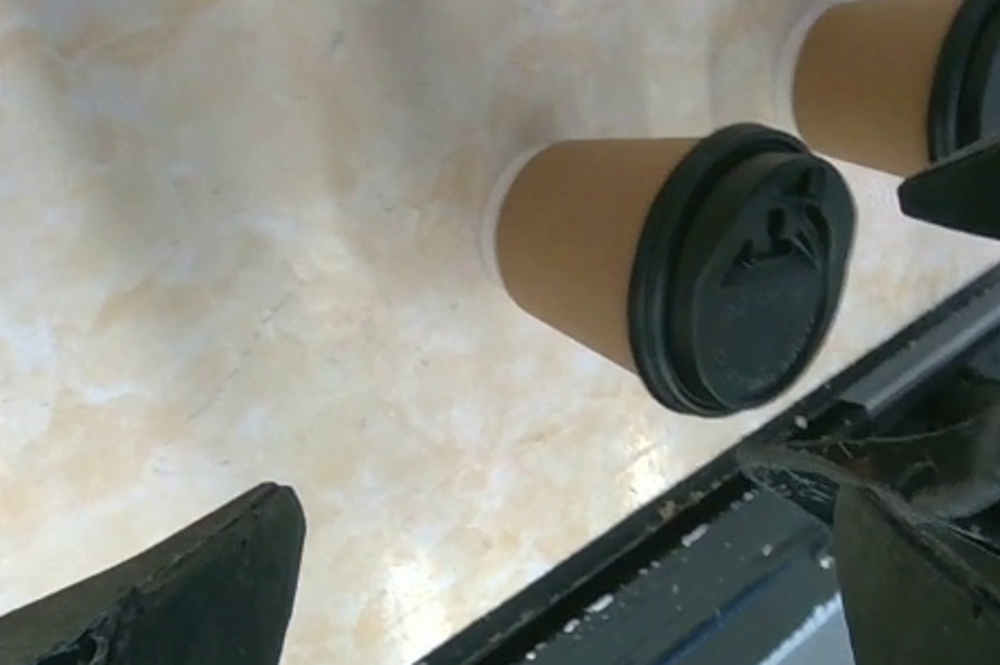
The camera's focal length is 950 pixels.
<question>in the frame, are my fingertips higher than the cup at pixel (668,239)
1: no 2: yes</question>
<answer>1</answer>
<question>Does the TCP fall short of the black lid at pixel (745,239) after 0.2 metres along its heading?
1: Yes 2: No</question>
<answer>2</answer>
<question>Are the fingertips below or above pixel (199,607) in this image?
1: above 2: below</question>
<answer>1</answer>
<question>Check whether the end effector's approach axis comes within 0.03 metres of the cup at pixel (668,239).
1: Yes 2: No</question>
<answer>2</answer>
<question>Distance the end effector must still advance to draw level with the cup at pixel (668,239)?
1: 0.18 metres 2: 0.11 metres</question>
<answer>2</answer>
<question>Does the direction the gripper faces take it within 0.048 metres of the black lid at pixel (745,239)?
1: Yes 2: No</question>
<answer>2</answer>
